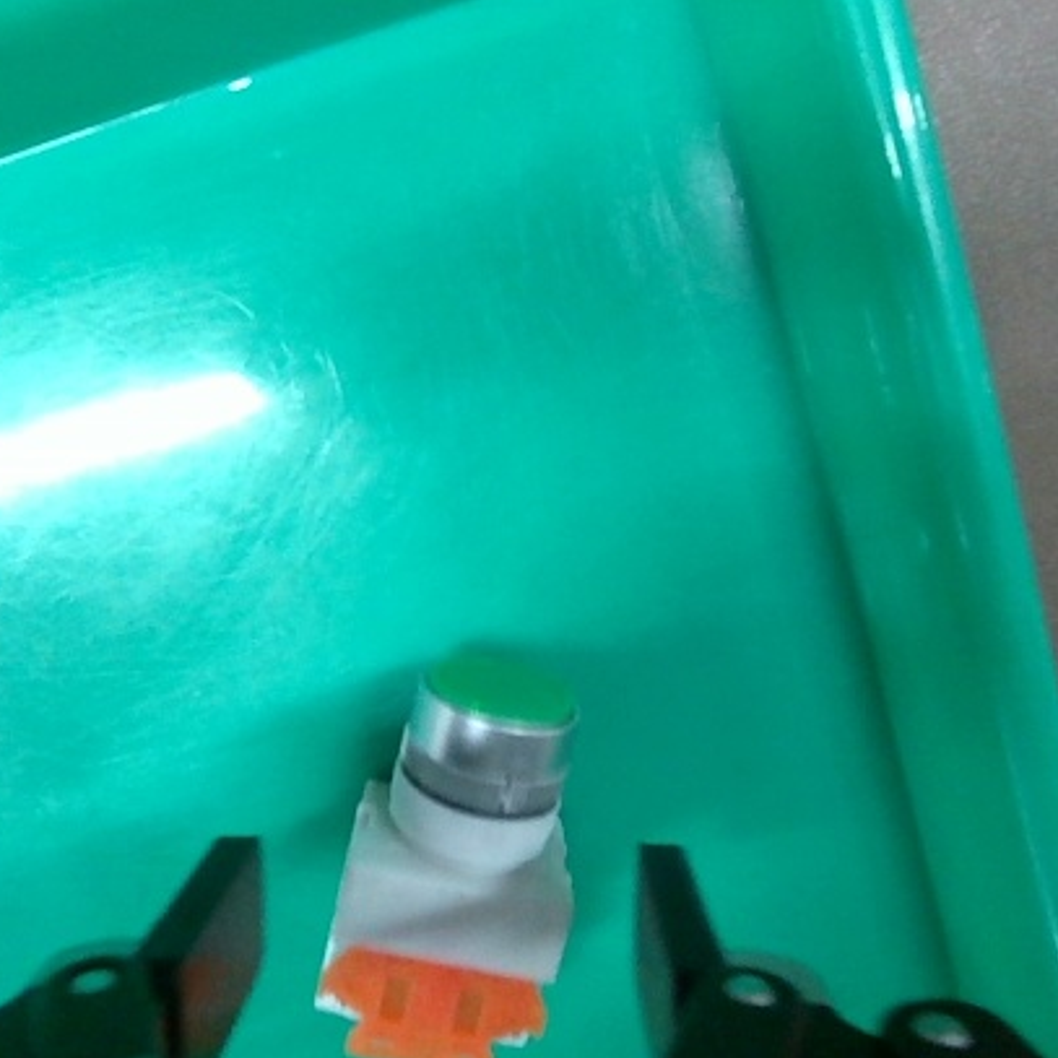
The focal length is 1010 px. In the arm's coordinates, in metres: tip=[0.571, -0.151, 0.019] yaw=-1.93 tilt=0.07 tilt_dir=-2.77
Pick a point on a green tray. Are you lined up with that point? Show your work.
Green tray: at (209, 318)
Going straight down, the gripper lands at: (446, 930)
Gap right in the picture ≈ -0.038 m
Gap up in the picture ≈ 0.100 m
Picture right, in the arm's axes = (cos(yaw), sin(yaw)) = (cos(-1.93), sin(-1.93)) = (-0.352, -0.936)
Picture up, in the arm's axes = (-sin(yaw), cos(yaw)) = (0.936, -0.352)
Move = gap right × picture right + gap up × picture up = -0.038 × (-0.352, -0.936) + 0.100 × (0.936, -0.352) = (0.107, 0.000) m
Goal = tip + move = (0.571, -0.151) + (0.107, 0.000) = (0.678, -0.151) m
Length of the move = √(0.107² + 0.000²) = 0.107 m
Lined up (within 0.02 m)? 0.107 ≥ 0.02, so no
